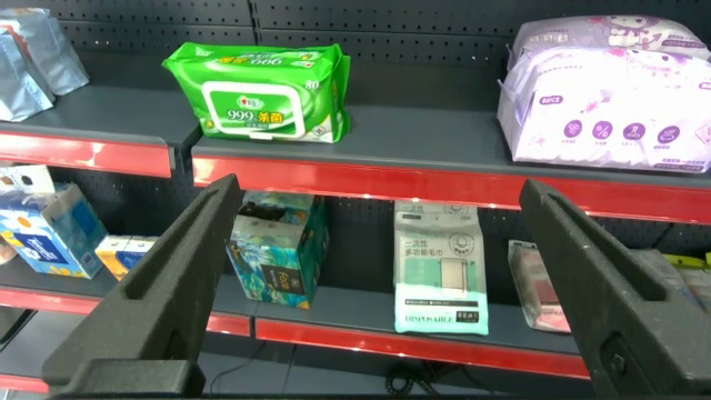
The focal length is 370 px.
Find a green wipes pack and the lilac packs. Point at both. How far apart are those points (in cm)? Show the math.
Green wipes pack: pixel (258, 91), depth ~ 39.8 cm
Lilac packs: pixel (606, 95), depth ~ 36.3 cm
Difference across the image ~ 35.8 cm
Depth difference = 39.8 - 36.3 = 3.5 cm
Distance = sqrt(difference across the image**2 + depth difference**2) = sqrt(35.8**2 + 3.5**2) = 36.0 cm
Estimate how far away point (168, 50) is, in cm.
66.5
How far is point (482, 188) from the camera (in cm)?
41.4
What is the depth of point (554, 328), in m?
0.69
